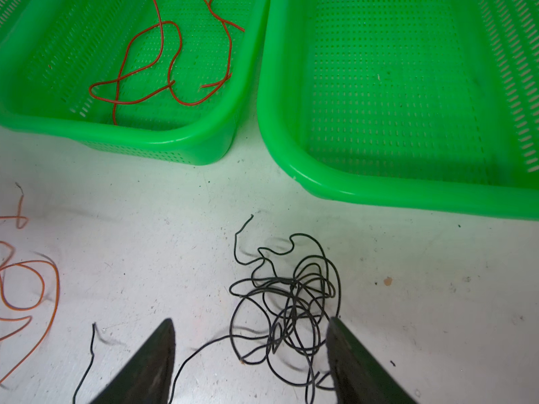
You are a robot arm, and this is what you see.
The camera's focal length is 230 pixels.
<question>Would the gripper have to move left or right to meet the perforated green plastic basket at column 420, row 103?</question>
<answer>Should be right.</answer>
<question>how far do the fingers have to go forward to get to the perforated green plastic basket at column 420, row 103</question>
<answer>20.3 cm ahead.</answer>
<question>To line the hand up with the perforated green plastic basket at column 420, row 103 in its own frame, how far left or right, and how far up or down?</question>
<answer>You'd move 19.3 cm right and 6.6 cm up.</answer>
